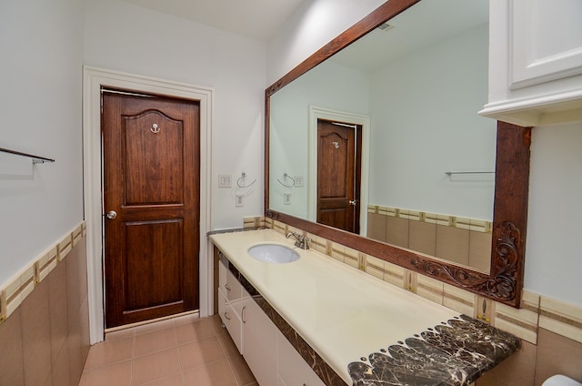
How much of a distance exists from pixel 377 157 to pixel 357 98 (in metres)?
0.38

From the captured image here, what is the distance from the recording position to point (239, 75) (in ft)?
7.93

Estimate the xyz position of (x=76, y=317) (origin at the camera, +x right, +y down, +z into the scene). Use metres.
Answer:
(-1.30, 0.75, 1.56)

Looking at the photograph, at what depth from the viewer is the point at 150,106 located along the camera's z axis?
2.13 meters

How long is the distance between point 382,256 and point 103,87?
90.0 inches

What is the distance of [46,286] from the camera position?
41.8 inches

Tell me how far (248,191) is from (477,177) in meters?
1.91

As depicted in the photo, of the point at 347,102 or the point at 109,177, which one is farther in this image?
the point at 109,177

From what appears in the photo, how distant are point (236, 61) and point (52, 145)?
167 centimetres

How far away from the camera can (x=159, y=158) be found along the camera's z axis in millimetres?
2176

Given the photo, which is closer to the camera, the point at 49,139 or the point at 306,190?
the point at 49,139

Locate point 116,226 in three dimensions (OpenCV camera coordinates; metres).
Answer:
(-1.40, 0.27, 2.07)

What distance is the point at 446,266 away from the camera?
1.02 metres

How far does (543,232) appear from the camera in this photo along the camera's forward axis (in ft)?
2.58

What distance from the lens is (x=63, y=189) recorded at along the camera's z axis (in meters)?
1.37

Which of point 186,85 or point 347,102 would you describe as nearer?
point 347,102

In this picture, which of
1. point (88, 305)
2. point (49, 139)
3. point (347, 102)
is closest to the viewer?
point (49, 139)

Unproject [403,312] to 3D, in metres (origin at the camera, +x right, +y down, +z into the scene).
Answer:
(0.44, 0.47, 1.01)

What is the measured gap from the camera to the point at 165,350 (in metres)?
1.93

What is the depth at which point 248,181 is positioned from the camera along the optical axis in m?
2.50

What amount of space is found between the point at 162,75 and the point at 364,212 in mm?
1940

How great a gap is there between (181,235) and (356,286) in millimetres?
1650

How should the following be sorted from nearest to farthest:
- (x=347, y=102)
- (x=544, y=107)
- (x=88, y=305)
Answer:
(x=544, y=107) < (x=347, y=102) < (x=88, y=305)
